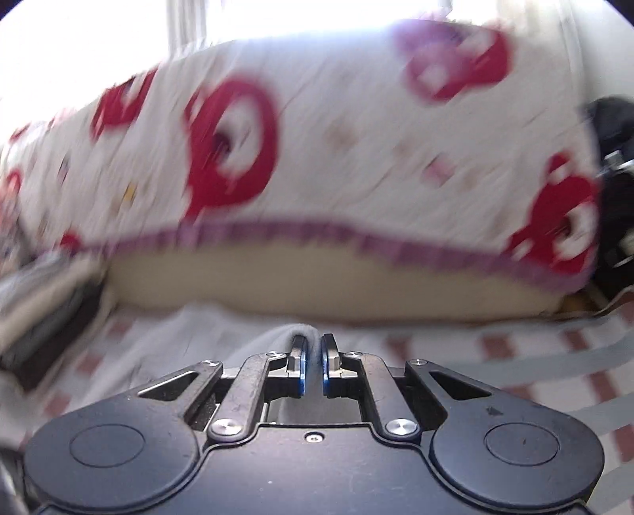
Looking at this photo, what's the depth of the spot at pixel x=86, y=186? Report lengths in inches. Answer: 19.0 in
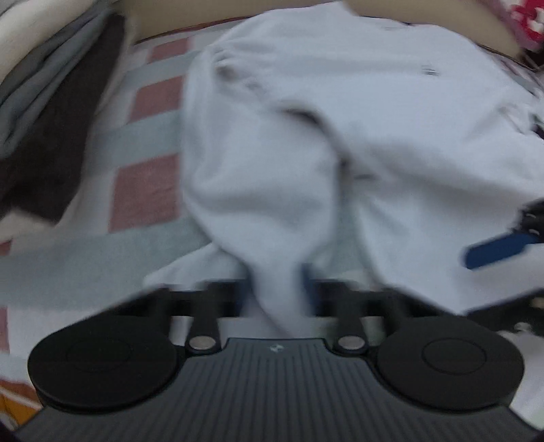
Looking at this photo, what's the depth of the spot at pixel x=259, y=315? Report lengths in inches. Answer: 6.0 in
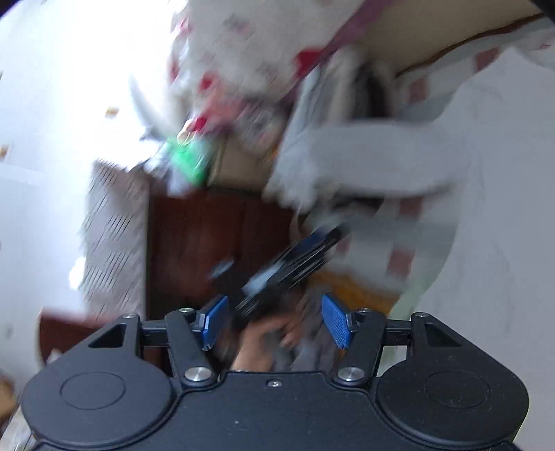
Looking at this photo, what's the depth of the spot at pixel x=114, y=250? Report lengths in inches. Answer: 22.2 in
